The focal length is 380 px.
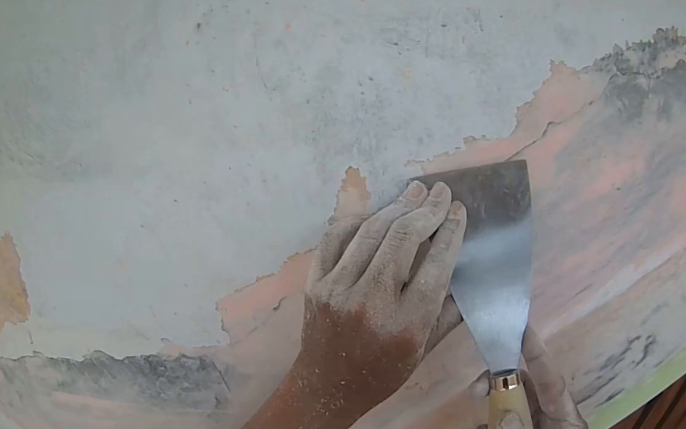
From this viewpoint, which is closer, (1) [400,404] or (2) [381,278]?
(2) [381,278]

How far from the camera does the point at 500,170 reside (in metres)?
0.210

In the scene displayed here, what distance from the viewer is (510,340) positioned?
0.190 metres

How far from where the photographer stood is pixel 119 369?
0.884 ft

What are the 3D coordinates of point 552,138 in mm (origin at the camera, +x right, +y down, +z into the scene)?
(131, -52, 211)

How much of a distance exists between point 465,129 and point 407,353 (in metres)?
0.128

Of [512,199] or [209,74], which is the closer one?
[209,74]

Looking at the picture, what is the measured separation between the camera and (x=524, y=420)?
16.9 cm

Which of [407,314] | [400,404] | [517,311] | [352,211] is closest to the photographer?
[407,314]

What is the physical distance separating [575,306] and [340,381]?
215 millimetres

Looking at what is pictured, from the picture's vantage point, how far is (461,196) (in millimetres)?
211

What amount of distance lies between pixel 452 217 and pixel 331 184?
0.230 feet

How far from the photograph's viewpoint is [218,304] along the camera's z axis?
0.812ft

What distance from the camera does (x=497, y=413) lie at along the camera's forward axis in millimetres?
177

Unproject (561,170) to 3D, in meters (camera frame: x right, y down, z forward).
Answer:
(0.144, -0.034, 0.221)

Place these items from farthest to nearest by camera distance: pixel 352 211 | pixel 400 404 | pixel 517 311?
pixel 400 404 > pixel 352 211 > pixel 517 311

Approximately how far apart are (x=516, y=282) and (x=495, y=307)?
1.9 cm

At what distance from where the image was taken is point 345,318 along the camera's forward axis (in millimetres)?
176

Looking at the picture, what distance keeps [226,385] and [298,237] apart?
15.2 cm

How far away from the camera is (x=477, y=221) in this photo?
0.678ft

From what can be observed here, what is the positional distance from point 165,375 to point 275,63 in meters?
0.256

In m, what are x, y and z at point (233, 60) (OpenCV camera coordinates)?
(-0.057, -0.083, 0.184)
